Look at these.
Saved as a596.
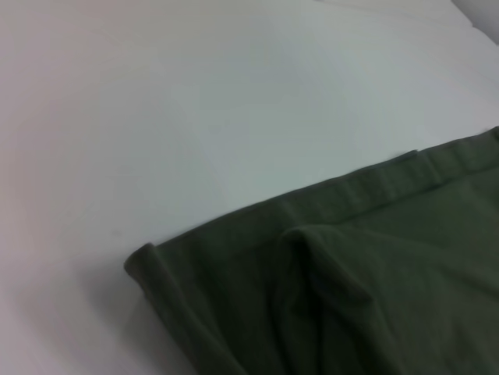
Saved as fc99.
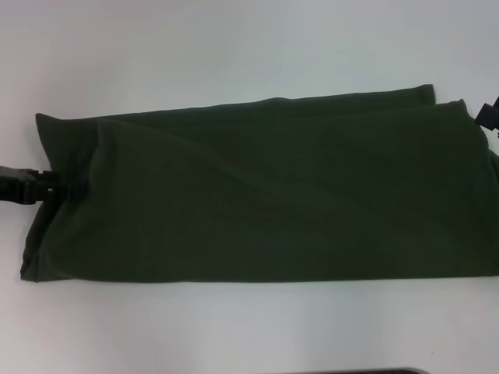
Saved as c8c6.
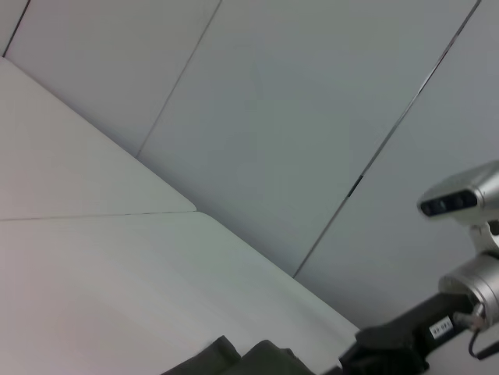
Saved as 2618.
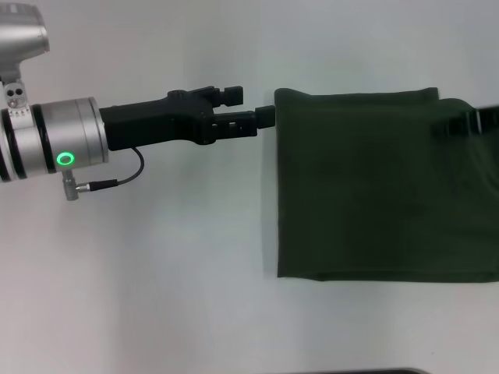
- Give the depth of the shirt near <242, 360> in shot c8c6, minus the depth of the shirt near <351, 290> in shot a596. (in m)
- 0.211 m
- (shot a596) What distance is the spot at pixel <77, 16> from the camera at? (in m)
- Approximately 0.319 m
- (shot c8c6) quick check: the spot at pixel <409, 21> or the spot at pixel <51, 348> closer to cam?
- The spot at pixel <51, 348>
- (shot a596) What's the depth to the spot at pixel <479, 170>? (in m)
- Approximately 0.468 m
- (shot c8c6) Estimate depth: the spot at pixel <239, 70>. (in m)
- Approximately 0.882 m
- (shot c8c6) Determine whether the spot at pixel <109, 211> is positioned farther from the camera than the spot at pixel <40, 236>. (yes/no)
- Yes
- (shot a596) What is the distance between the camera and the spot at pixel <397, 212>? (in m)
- Approximately 0.347 m
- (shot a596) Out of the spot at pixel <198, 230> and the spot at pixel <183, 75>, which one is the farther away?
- The spot at pixel <183, 75>
